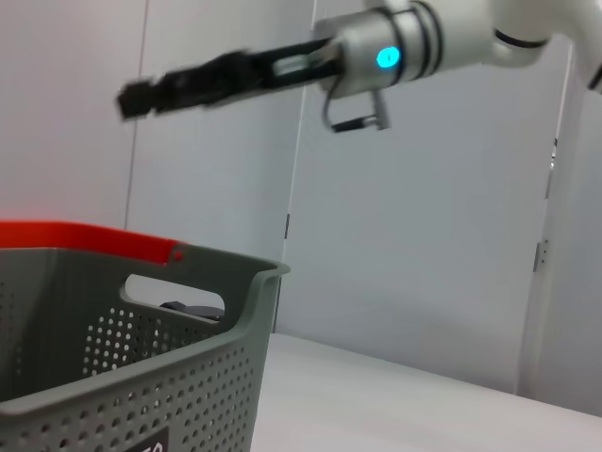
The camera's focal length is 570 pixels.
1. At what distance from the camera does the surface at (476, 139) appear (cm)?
84.0 cm.
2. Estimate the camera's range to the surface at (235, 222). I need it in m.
0.822 m.
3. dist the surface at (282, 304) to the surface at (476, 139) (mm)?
410 mm.
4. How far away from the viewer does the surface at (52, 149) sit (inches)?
20.6 in.
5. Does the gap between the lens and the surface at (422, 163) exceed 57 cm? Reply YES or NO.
YES.
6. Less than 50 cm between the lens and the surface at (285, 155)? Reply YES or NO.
NO.
